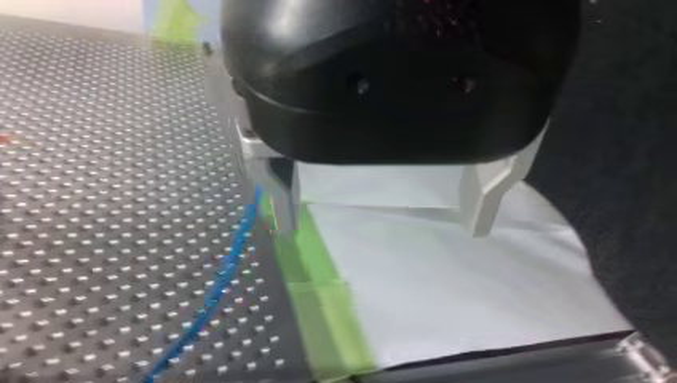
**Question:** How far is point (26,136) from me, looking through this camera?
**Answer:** Roughly 481 millimeters

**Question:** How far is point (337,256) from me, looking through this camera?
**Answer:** Roughly 456 millimeters

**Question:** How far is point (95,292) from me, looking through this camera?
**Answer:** Roughly 349 millimeters

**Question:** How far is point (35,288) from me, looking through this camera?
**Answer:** Roughly 339 millimeters

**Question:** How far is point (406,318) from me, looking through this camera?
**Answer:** Roughly 413 millimeters

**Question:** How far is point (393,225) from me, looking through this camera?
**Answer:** Roughly 531 millimeters

